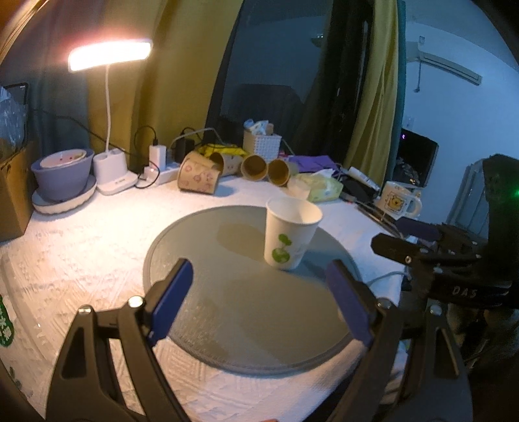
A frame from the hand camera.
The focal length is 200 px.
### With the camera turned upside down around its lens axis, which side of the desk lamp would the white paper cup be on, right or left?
left

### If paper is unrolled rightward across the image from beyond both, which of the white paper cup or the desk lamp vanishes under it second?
the white paper cup

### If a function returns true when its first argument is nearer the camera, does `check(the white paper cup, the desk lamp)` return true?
yes

